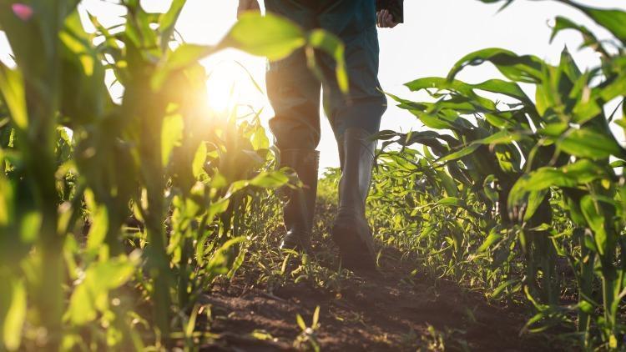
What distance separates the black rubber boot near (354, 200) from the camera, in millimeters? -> Somewhere near 2297 mm.
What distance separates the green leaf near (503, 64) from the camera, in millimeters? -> Somewhere near 1562 mm.
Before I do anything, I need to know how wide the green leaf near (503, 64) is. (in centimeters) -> My estimate is 4.9 cm.
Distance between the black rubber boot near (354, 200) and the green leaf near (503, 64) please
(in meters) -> Around 0.834 m.
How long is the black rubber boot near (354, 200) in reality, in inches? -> Best guess, 16.3 in.
